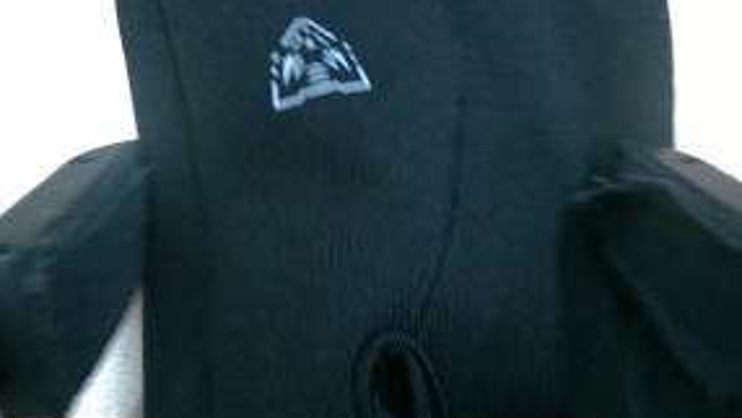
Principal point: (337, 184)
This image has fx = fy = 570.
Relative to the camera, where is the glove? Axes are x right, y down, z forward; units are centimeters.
[1.0, 0.2, 9.4]

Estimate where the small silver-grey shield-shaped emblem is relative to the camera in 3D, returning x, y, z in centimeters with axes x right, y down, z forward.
[-0.4, -2.1, 9.9]

